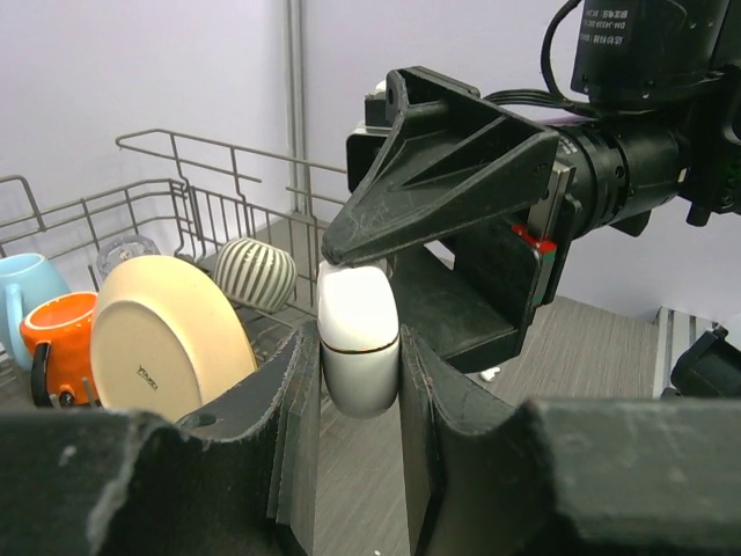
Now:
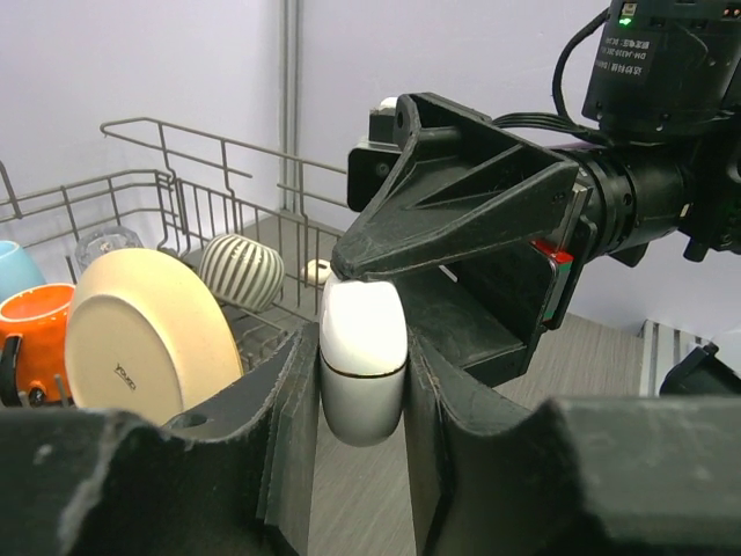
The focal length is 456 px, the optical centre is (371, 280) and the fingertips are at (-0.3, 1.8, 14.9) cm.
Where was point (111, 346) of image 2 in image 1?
[133, 349]
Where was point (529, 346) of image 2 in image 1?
[520, 330]
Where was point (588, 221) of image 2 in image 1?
[573, 200]
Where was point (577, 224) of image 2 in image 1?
[562, 202]
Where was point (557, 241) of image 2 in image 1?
[542, 225]
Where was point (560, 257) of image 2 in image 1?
[544, 247]
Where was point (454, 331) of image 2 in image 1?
[448, 319]
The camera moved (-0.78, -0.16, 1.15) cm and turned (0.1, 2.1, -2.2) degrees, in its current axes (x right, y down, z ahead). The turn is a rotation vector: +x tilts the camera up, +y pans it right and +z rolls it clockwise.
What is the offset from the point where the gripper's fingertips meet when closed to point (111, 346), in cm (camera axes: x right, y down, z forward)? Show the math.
In image 1: (133, 349)
Lens distortion: small
With the camera's turn undone = (133, 349) rotated by (-0.1, -2.1, 2.2) degrees = (109, 342)
Disparity in y = 342 - 346 = -4 px, too small to triangulate
Depth by eye ~ 33.4 cm
Right of the camera ~ -19.3 cm
Down from the camera ~ 4.9 cm
Offset = (right, down, depth) - fingertips = (-19.3, 4.9, 33.4) - (-0.3, 1.8, 14.9) = (-19.0, 3.1, 18.5) cm
Between the fingers? no
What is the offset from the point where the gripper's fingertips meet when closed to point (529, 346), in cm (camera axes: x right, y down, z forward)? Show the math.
In image 1: (520, 330)
Lens distortion: small
With the camera's turn undone = (520, 330) rotated by (-0.1, -2.1, 2.2) degrees = (500, 336)
Disparity in x = 500 - 529 = -29 px
Pixels from centre = 500 - 371 = 129 px
Depth = (focal length * move right - pixels from centre * move ahead) / disparity = (456 * (-0.78) - 129 * 1.15) / (-29) = (-355.68 - 148.35) / (-29) = -504.03 / (-29) = 17.4 cm
Right of the camera = (x - centre x) * depth / focal length = (529 - 371) * 17.4 / 456 = 6.0 cm
Down from the camera = (y - centre y) * depth / focal length = (346 - 280) * 17.4 / 456 = 2.5 cm
Offset = (right, down, depth) - fingertips = (6.0, 2.5, 17.4) - (-0.3, 1.8, 14.9) = (6.3, 0.7, 2.5) cm
Between the fingers? no
